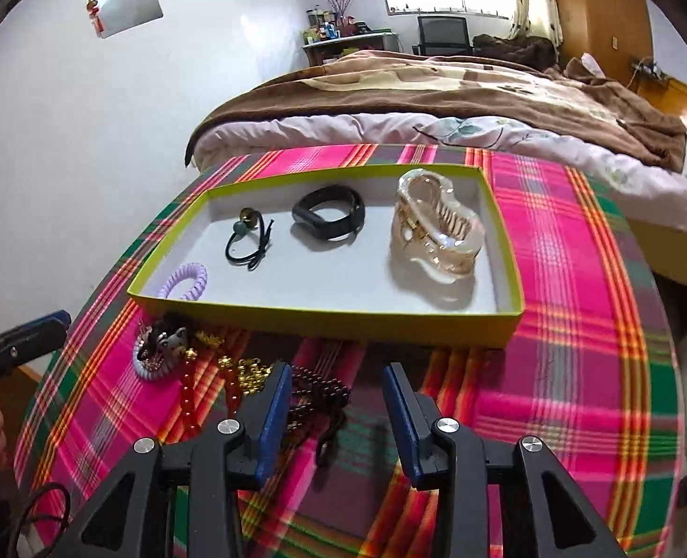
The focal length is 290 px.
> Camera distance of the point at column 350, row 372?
approx. 0.154 metres
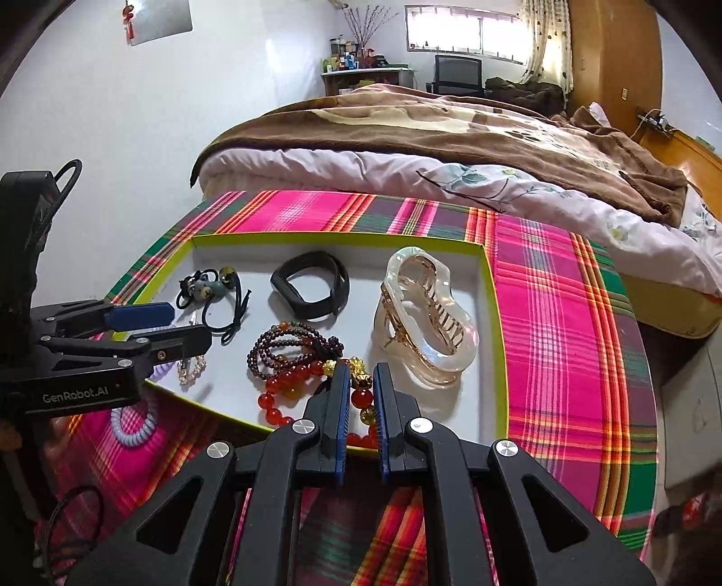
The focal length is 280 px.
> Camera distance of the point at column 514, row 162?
approx. 0.525 metres
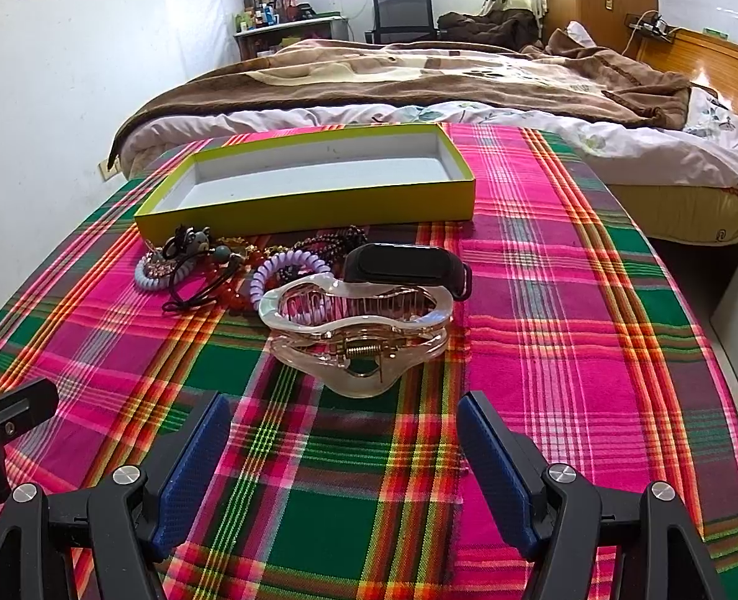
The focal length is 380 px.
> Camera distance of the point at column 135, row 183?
approx. 0.432 metres
